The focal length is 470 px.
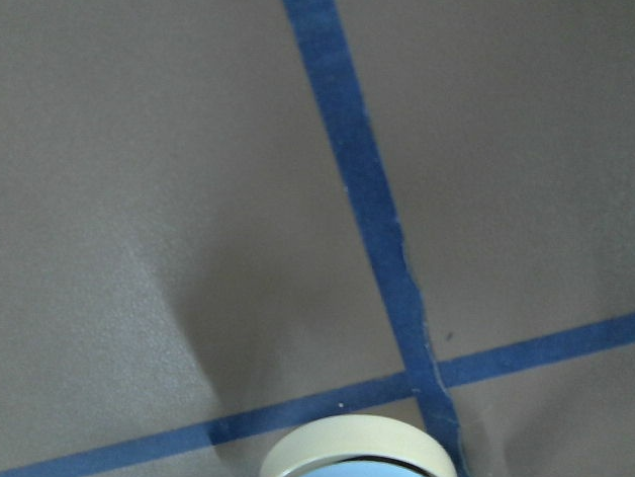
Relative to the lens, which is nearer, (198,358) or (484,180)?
(484,180)

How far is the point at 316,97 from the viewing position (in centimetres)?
12.3

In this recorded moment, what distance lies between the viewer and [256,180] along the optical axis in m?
0.131

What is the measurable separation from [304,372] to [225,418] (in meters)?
0.034

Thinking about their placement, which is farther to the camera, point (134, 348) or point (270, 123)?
point (134, 348)

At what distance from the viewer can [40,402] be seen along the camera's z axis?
162mm

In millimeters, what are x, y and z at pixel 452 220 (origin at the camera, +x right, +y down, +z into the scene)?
(38, -5, 134)

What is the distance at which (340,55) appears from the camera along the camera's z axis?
11.9 cm

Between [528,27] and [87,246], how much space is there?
0.442ft

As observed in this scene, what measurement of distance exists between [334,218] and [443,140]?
3.6cm

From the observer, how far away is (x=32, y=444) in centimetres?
16.9

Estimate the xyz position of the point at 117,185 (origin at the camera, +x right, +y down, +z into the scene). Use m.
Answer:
(-0.057, -0.015, 0.133)

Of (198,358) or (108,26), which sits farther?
(198,358)

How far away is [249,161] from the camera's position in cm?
12.9

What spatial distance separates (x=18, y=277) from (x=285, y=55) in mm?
106

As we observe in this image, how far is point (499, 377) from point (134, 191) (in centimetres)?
12.6

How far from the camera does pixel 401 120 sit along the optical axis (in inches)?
4.90

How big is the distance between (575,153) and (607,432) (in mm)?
98

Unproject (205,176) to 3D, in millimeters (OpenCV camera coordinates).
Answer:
(-31, -17, 131)

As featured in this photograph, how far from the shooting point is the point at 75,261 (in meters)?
0.142

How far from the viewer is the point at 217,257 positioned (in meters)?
0.140
